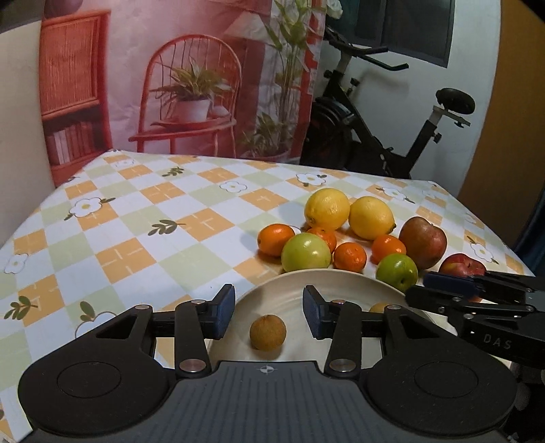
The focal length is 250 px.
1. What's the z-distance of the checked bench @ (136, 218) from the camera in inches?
Roughly 12.1 inches
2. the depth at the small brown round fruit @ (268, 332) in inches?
Roughly 6.7 inches
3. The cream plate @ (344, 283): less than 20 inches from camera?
Yes
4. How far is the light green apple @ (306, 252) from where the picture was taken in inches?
Roughly 9.2 inches
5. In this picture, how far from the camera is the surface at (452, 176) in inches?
Roughly 46.1 inches
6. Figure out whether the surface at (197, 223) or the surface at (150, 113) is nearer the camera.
The surface at (197, 223)
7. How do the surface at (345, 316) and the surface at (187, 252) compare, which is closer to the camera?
The surface at (345, 316)
